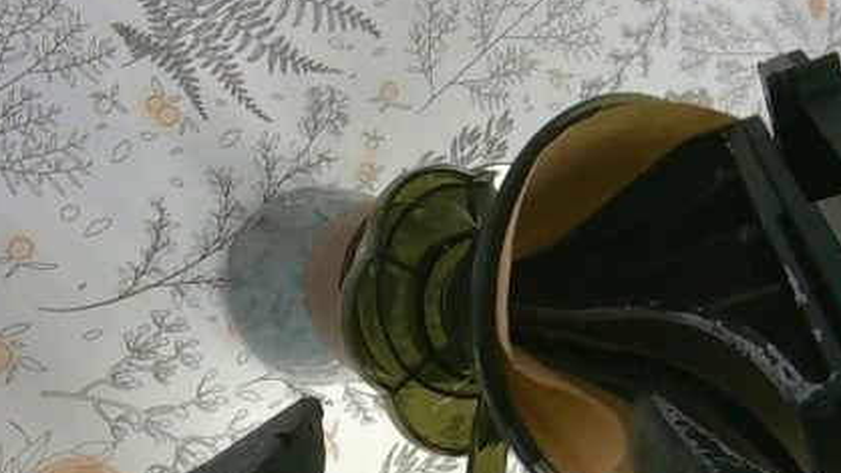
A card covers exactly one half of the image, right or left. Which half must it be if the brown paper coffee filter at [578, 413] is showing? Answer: left
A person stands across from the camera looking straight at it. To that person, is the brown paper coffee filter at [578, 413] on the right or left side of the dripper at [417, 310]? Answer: left
